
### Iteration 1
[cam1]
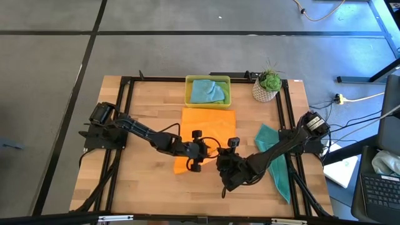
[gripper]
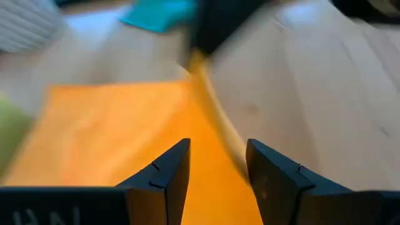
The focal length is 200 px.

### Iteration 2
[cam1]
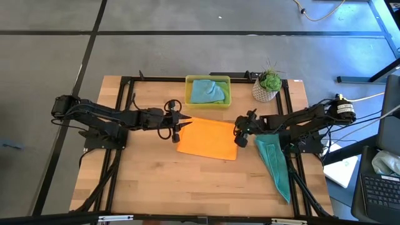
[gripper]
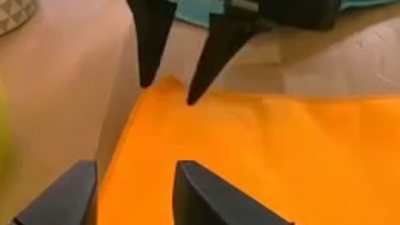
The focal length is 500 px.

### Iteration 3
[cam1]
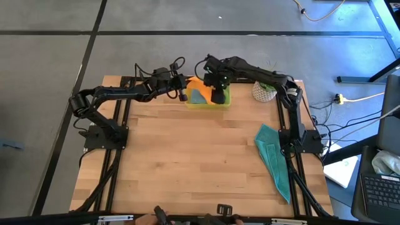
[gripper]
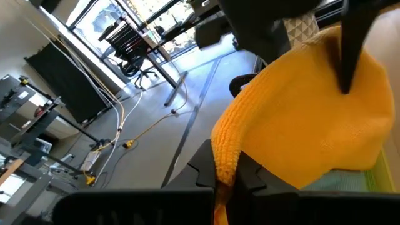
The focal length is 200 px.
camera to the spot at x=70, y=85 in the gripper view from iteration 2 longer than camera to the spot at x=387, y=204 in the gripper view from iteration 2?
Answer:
Yes
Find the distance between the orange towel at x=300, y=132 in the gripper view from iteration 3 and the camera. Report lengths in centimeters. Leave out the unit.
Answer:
14.5
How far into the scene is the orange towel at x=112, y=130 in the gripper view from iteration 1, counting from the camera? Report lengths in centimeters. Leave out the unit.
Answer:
25.4
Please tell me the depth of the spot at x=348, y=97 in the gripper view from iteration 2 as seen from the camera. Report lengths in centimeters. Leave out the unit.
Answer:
40.7
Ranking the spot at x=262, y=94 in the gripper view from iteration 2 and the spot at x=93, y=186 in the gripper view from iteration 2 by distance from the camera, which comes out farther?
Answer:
spot at x=262, y=94 in the gripper view from iteration 2
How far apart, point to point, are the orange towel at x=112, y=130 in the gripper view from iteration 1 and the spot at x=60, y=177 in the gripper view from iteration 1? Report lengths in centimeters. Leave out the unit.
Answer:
7.8
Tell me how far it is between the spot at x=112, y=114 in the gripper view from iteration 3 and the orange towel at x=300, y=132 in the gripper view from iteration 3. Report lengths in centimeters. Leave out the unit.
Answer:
466.0
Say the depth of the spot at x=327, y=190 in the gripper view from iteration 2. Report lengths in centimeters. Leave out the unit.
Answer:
34.2
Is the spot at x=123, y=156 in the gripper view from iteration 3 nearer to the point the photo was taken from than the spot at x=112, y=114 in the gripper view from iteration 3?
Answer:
Yes
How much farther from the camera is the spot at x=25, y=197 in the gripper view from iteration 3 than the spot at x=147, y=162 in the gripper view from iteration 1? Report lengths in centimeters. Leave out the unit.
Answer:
209.8
